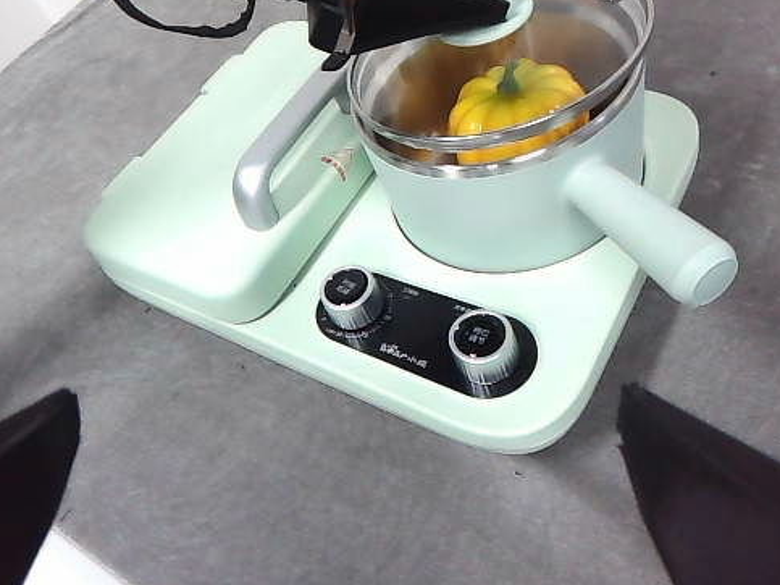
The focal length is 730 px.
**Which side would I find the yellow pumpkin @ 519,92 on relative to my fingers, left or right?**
right

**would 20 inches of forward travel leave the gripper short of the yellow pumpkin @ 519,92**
no

